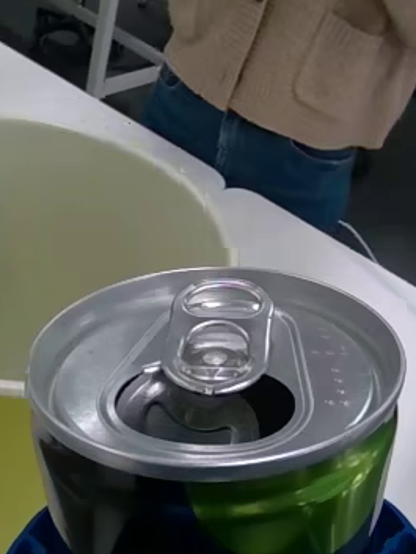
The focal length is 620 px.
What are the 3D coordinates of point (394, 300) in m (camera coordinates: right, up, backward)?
(0.223, -0.028, -0.729)

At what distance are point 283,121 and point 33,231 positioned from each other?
454mm

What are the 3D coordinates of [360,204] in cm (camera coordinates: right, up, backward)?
(63.6, 29.9, -256.4)

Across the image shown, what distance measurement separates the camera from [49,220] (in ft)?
1.356

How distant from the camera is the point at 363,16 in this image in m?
0.702

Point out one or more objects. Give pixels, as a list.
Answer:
- can (217, 470)

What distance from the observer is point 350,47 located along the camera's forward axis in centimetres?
72.2

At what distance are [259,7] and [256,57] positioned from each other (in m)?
0.057

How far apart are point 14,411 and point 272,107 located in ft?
2.017

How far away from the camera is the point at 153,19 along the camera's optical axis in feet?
11.123

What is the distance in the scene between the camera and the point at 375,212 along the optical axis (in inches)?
99.88

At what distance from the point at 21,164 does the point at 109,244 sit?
7.4 cm

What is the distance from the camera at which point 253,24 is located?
0.737 m

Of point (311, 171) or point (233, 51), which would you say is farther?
point (311, 171)

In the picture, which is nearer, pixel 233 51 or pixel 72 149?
pixel 72 149

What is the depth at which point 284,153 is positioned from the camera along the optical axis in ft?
2.694

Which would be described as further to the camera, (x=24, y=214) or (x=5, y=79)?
(x=5, y=79)

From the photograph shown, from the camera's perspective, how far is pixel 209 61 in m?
0.789
